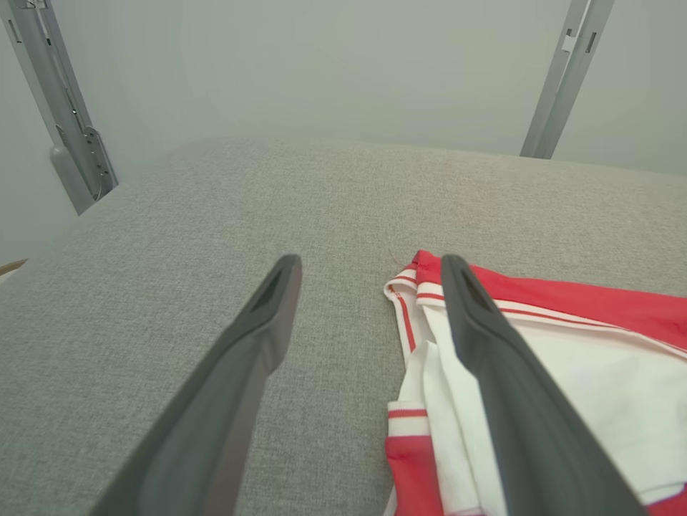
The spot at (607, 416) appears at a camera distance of 14 centimetres.
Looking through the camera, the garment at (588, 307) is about 22 centimetres away.
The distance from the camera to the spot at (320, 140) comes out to 46 centimetres.
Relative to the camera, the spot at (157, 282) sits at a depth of 25 centimetres.
